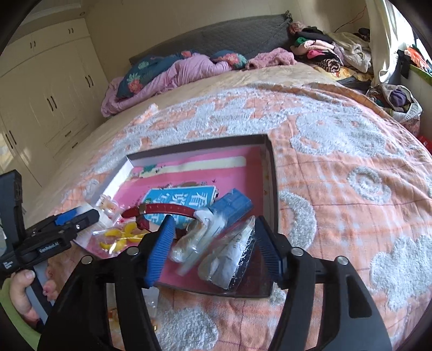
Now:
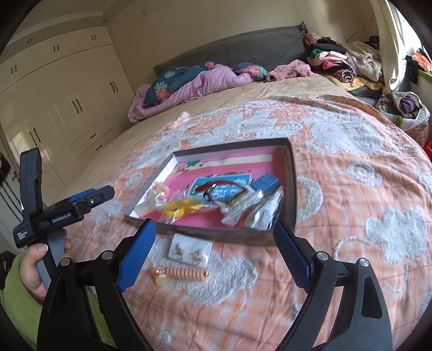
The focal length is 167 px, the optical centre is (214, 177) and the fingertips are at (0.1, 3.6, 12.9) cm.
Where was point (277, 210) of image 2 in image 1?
[246, 257]
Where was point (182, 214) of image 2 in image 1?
[122, 247]
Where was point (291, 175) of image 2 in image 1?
[271, 188]
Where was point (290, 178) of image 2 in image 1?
[270, 192]
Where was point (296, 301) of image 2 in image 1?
out of view
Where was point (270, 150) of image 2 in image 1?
[243, 150]
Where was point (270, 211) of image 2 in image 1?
[235, 258]
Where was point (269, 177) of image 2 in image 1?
[238, 196]
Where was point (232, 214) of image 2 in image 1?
[181, 260]
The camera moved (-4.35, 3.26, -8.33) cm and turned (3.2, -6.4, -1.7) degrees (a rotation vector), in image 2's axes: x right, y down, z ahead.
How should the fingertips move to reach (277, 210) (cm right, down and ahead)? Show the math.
Same point in image 1: (246, 257)
Lens distortion: small
Without the rotation = (246, 257) rotated by (-3.2, 6.4, 1.7) degrees = (264, 273)
Parallax in y = 273 − 210 = 63 px
Pixels from centre = 273 − 177 = 96 px
Depth = (focal length × move down − pixels from centre × move ahead) / parallax = (167 × 3.26 − 96 × (-8.33)) / 63 = (544.42 − (-799.68)) / 63 = 1344.1 / 63 = 21.3 cm
Right of the camera ≈ 8.6 cm
Down from the camera ≈ 4.5 cm
From the fingertips = (right, down, depth) − fingertips = (8.6, 4.5, 21.3) − (0.1, 3.6, 12.9) = (8.5, 0.9, 8.4) cm
Between the fingers? no
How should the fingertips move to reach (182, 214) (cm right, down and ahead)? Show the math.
Same point in image 1: (122, 247)
Lens distortion: too large to triangulate
Depth by eye ≈ 26.1 cm
Right of the camera ≈ -5.2 cm
Down from the camera ≈ 6.0 cm
From the fingertips = (right, down, depth) − fingertips = (-5.2, 6.0, 26.1) − (0.1, 3.6, 12.9) = (-5.3, 2.4, 13.2) cm
Between the fingers? no
